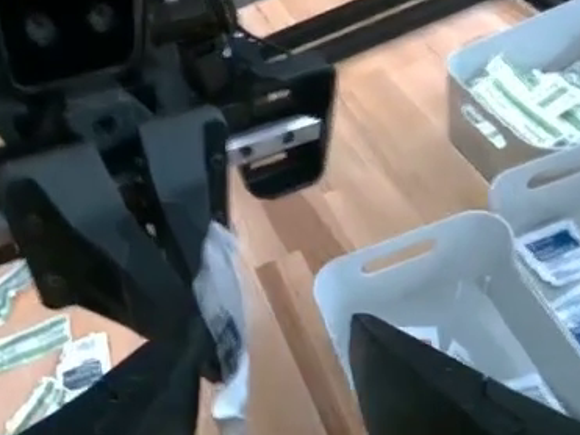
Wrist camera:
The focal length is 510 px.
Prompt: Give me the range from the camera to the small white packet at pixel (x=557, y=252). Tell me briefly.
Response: Maybe 0.39 m.

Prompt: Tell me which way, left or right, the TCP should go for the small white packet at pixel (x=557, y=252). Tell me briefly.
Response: Right, I think.

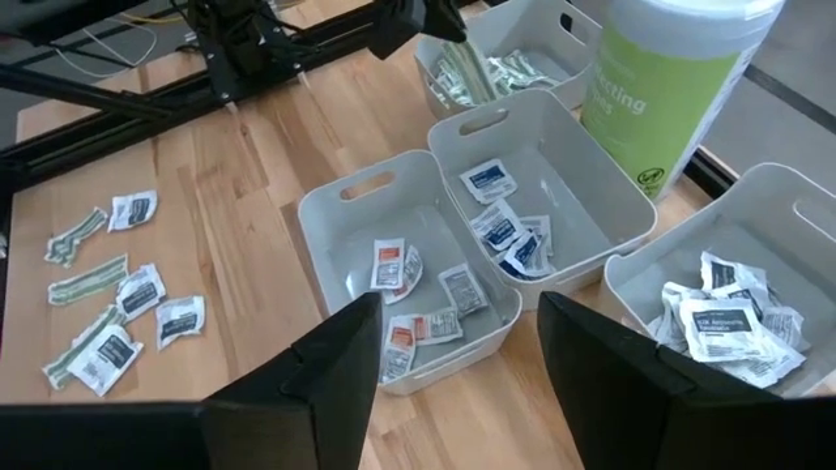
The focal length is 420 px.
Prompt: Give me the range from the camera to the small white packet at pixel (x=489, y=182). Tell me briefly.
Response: Maybe 0.47 m.

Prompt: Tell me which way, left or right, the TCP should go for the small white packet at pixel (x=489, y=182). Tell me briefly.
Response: Right, I think.

